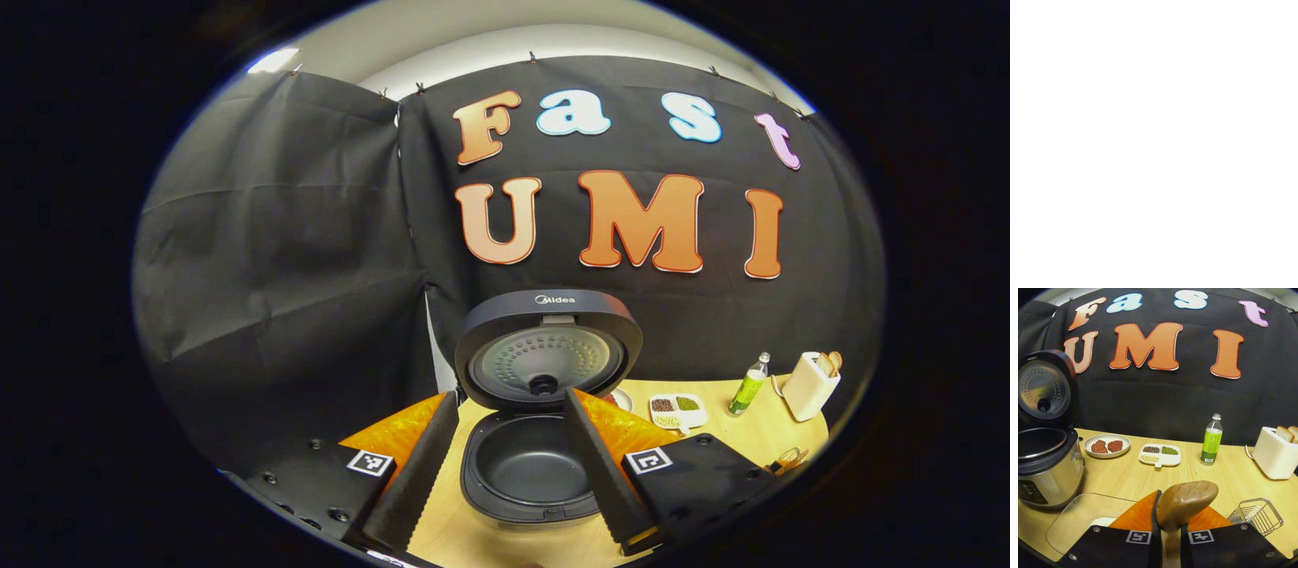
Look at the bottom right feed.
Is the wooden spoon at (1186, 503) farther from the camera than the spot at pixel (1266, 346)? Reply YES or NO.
NO

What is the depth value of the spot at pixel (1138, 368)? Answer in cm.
about 68.3 cm

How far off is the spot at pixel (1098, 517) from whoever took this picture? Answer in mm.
about 241 mm

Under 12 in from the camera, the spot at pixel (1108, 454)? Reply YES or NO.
NO

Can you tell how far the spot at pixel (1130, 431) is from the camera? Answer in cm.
about 81.0 cm

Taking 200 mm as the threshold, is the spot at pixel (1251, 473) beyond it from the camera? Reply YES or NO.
YES

